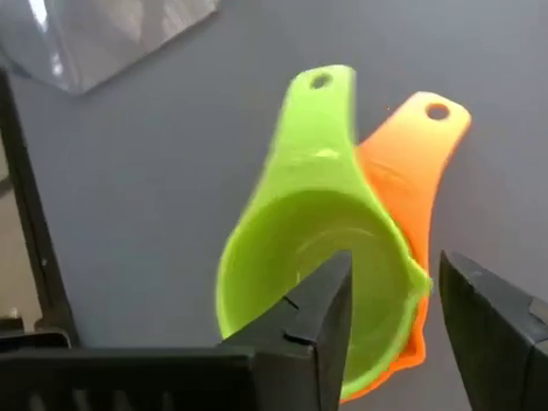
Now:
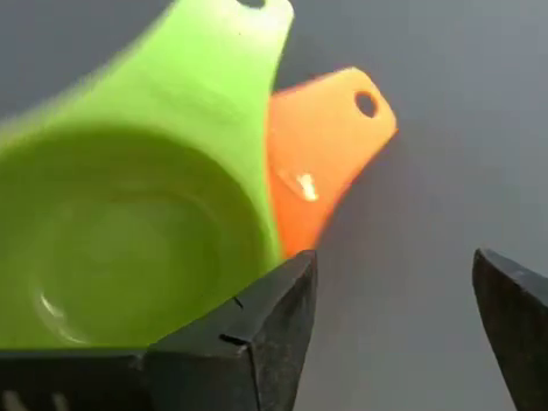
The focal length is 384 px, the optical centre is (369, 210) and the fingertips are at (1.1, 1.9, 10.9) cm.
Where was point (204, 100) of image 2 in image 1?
[315, 158]
